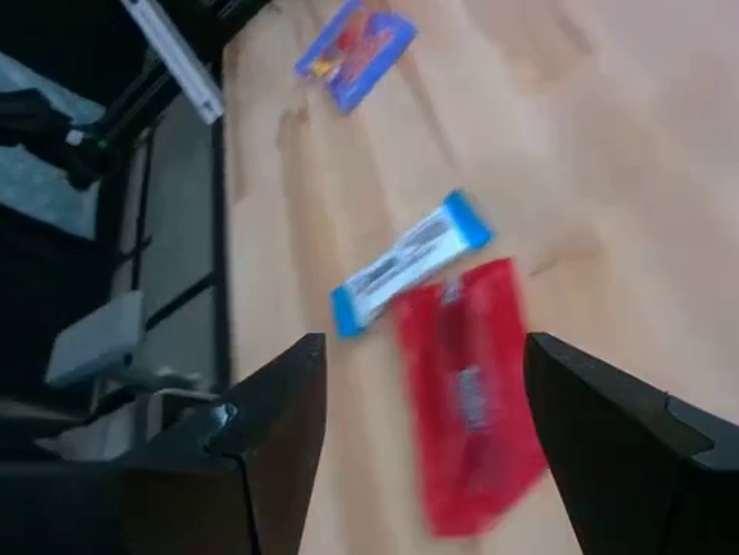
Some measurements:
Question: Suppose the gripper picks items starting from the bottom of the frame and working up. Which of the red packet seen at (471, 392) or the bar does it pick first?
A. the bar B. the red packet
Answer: B. the red packet

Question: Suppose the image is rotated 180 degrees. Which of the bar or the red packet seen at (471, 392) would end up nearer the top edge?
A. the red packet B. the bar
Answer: A. the red packet

